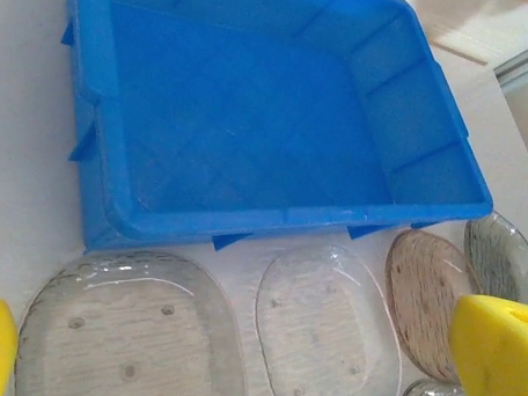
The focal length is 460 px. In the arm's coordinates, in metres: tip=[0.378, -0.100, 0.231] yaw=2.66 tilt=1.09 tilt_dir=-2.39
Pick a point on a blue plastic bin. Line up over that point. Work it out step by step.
Blue plastic bin: at (258, 94)
Spot straight below the gripper: (23, 383)
Gap right in the picture ≈ 0.161 m
Gap up in the picture ≈ 0.256 m
Picture right, in the arm's axes = (cos(yaw), sin(yaw)) = (cos(2.66), sin(2.66)) = (-0.886, 0.463)
Picture up, in the arm's axes = (-sin(yaw), cos(yaw)) = (-0.463, -0.886)
Move = gap right · picture right + gap up · picture up = 0.161 · (-0.886, 0.463) + 0.256 · (-0.463, -0.886) = (-0.261, -0.152) m
Goal = tip + move = (0.378, -0.100) + (-0.261, -0.152) = (0.117, -0.252) m
Distance to move = √((-0.261)² + (-0.152)²) = 0.302 m
Already lined up (within 0.02 m)? 0.302 ≥ 0.02, so no
